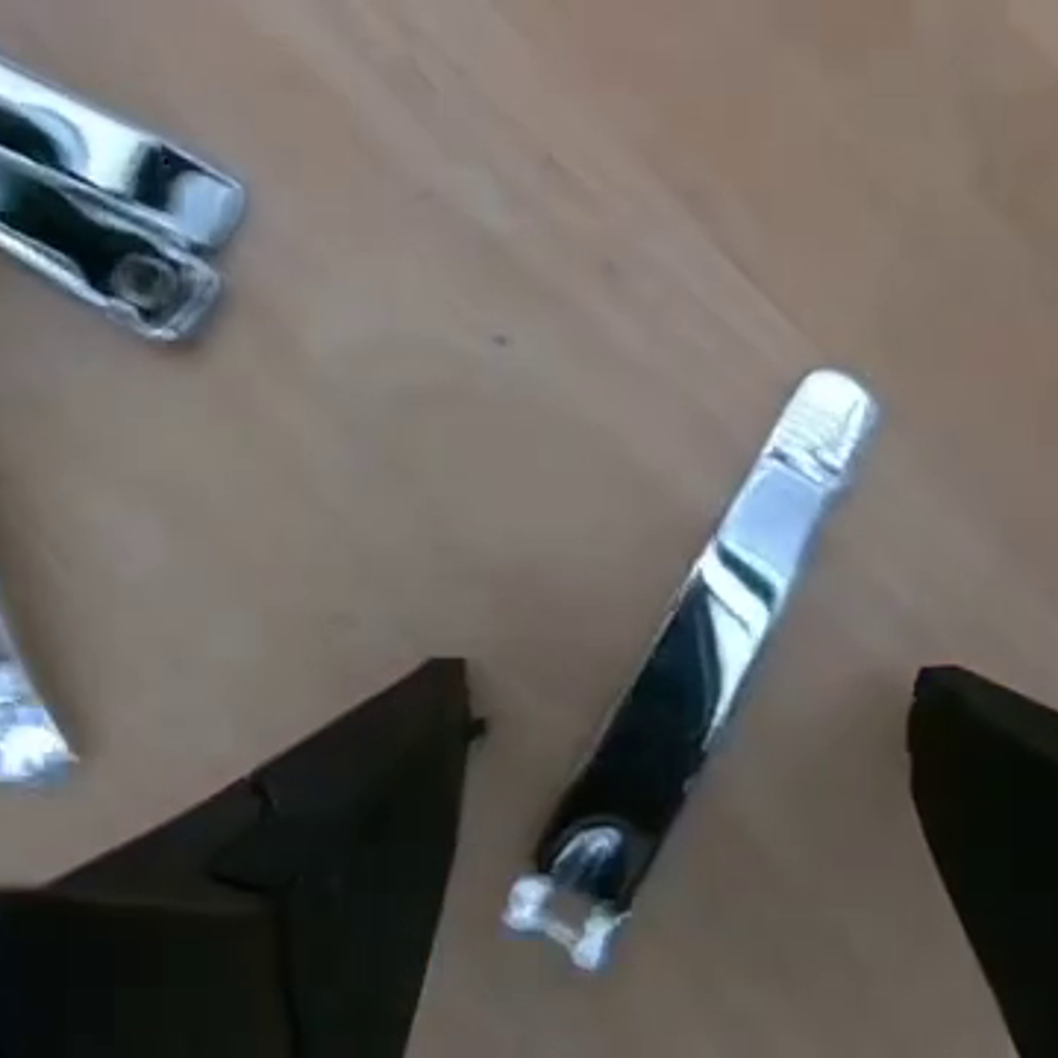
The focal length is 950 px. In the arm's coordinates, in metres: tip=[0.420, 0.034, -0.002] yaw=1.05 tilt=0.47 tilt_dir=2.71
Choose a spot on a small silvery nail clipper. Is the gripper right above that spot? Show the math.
Small silvery nail clipper: pixel (621, 803)
Going straight down, the gripper lands at: (680, 692)
Offset right in the picture: about -0.008 m
Offset up in the picture: about -0.013 m
Picture right, in the arm's axes = (cos(yaw), sin(yaw)) = (cos(1.05), sin(1.05)) = (0.498, 0.867)
Picture up, in the arm's axes = (-sin(yaw), cos(yaw)) = (-0.867, 0.498)
Move = offset right * picture right + offset up * picture up = -0.008 * (0.498, 0.867) + (-0.013) * (-0.867, 0.498) = (0.007, -0.013) m
Goal = tip + move = (0.420, 0.034) + (0.007, -0.013) = (0.427, 0.021) m
Length of the move = sqrt(0.007^2 + (-0.013)^2) = 0.015 m
Lined up (within 0.02 m)? 0.015 < 0.02, so yes
